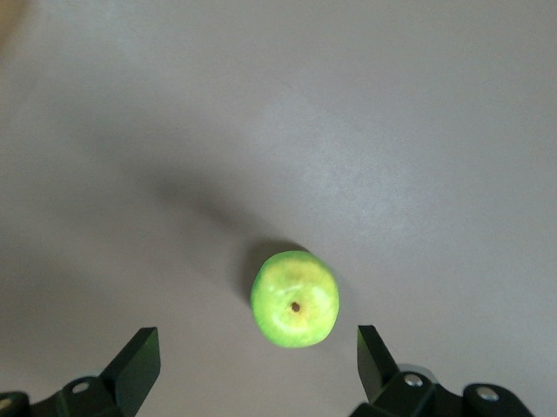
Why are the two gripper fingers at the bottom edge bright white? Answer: They aren't white; they're black.
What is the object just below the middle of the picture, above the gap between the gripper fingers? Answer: It is a green apple.
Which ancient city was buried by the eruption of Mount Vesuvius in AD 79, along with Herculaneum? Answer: Pompeii
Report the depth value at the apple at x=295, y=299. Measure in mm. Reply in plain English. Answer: It's about 257mm away.
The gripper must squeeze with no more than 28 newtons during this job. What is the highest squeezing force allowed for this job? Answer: 28 newtons
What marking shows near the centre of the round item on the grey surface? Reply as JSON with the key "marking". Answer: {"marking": "small dark brown spot"}
